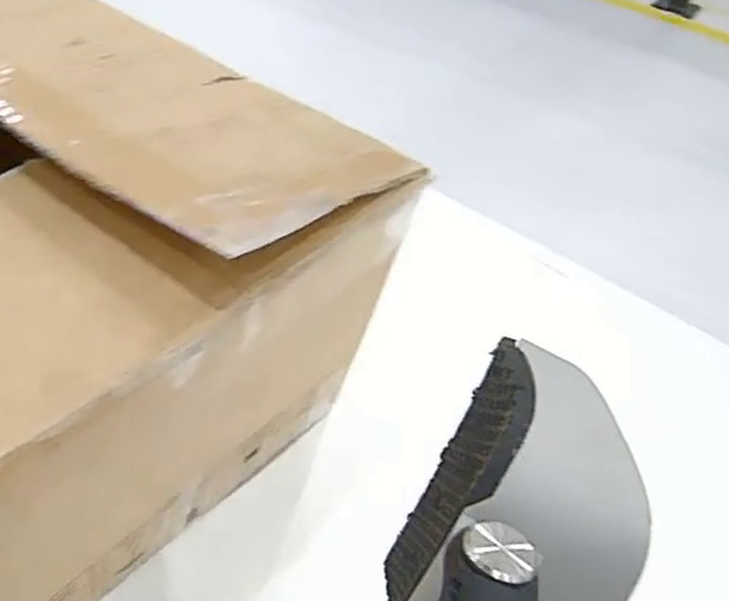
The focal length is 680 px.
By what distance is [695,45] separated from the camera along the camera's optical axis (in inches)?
97.14

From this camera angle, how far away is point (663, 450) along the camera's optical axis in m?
0.437

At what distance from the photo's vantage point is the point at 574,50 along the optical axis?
7.547ft

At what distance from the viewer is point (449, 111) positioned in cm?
191.0

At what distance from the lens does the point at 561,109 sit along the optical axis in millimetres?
2025

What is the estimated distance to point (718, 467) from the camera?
437 mm

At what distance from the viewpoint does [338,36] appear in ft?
6.890

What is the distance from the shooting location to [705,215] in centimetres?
179.5

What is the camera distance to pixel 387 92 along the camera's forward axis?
1.916m

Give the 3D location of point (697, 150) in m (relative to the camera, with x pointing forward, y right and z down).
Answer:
(1.995, 0.819, -0.379)
